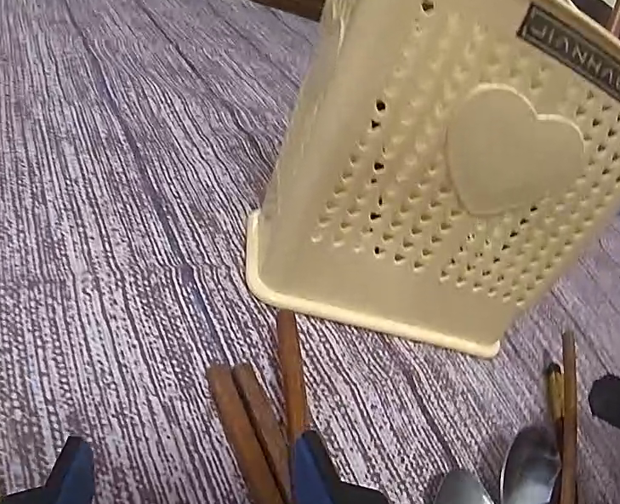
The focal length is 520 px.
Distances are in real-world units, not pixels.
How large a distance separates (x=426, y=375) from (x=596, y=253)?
294 millimetres

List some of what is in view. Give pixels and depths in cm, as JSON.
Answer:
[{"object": "cream holder", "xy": [455, 166], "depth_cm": 17.3}]

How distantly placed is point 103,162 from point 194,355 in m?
0.12

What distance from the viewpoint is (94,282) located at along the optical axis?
182 mm

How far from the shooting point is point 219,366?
17.6cm

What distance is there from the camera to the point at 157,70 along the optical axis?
347 mm

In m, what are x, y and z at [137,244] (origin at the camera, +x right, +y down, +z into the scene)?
(-0.071, -0.004, 0.208)

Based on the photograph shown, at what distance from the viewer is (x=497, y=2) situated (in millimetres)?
134

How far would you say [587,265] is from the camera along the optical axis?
1.271ft

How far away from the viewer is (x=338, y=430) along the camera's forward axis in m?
0.18

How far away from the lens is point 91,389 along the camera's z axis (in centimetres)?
15.2

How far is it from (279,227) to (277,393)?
6.2 centimetres

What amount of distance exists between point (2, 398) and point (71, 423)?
0.02m

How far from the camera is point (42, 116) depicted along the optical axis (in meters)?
0.26

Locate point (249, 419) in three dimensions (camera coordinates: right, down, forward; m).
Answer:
(-0.019, 0.055, 0.166)

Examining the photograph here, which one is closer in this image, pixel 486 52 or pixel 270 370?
pixel 486 52

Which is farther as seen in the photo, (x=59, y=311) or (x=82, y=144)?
(x=82, y=144)

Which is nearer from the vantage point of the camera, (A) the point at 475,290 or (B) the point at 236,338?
(B) the point at 236,338
